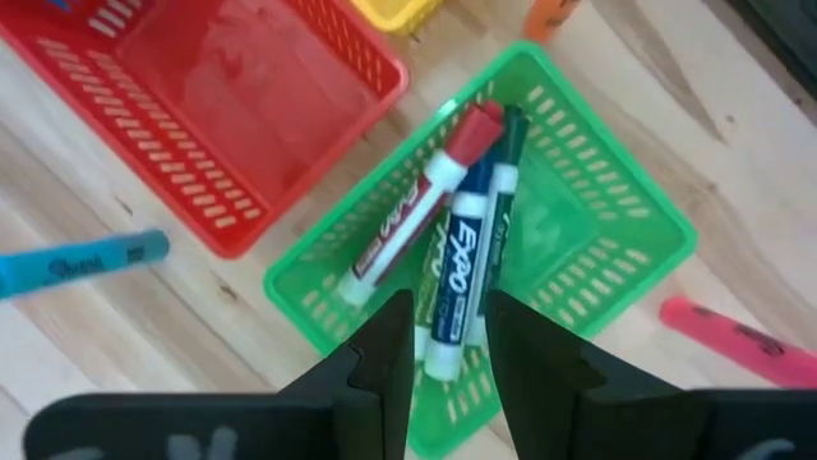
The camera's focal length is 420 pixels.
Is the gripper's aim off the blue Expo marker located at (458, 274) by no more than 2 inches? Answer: Yes
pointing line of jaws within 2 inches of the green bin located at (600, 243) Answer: No
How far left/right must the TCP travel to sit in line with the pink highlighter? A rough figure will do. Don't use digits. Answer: Right: five inches
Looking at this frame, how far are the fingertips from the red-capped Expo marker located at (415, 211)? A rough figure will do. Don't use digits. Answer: Three inches
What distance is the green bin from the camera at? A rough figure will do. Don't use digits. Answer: Eight inches
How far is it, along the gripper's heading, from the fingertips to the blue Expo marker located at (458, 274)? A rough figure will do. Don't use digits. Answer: Three inches
